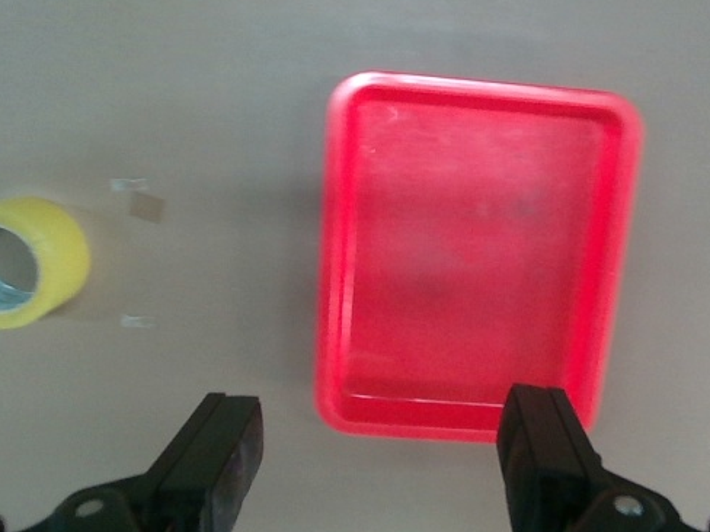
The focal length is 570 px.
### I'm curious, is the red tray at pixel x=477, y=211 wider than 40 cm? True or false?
false

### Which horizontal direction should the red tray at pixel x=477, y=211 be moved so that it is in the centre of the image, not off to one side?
left

